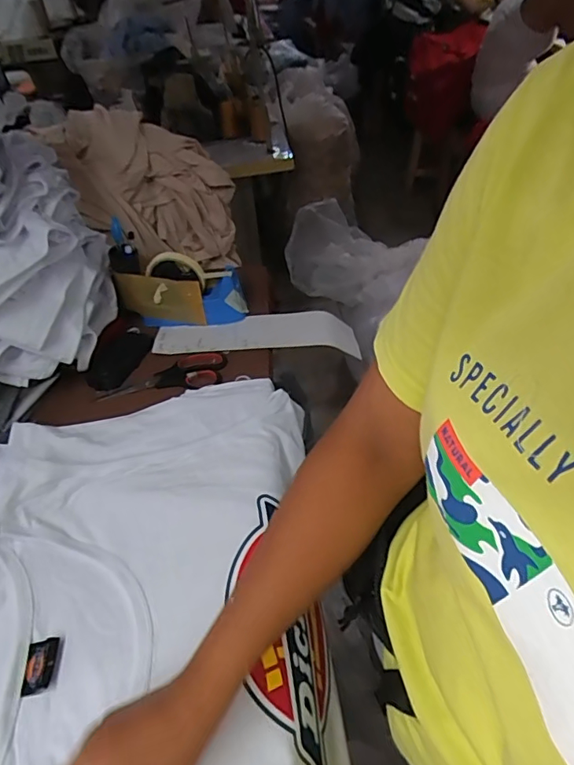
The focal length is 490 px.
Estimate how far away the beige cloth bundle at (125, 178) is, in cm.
90.1
